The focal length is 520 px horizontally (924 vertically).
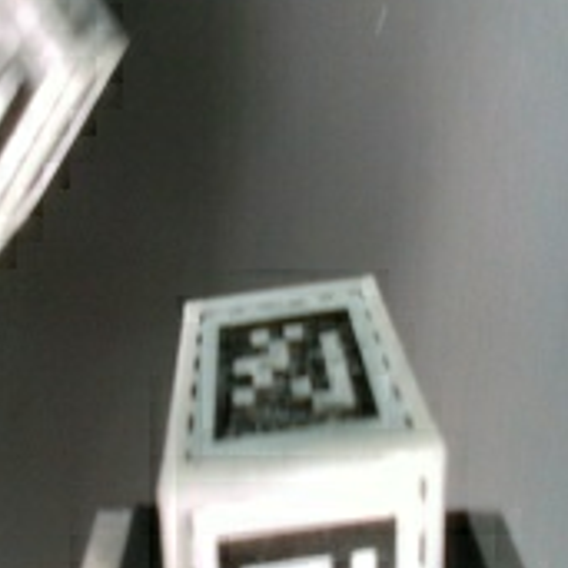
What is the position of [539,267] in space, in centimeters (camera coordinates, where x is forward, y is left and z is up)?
(12.2, -5.8, 0.2)

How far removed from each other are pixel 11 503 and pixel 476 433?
0.359 feet

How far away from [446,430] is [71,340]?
0.088 m

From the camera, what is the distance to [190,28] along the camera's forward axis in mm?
108

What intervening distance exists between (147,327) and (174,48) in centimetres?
3.5

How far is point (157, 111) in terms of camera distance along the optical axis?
11.0 centimetres

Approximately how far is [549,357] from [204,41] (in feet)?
0.290

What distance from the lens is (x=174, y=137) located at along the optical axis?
0.111 metres

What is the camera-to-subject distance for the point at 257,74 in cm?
11.1

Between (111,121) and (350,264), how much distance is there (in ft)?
0.181

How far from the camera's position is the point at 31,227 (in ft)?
0.366

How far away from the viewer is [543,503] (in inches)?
5.19

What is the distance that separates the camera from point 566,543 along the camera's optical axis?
0.442 feet

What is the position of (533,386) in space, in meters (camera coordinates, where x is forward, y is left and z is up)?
(0.126, -0.058, -0.013)

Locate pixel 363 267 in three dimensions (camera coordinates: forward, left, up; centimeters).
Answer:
(12.0, -1.8, 0.2)

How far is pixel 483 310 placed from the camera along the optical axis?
12.3 cm

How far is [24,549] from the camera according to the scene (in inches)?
4.85
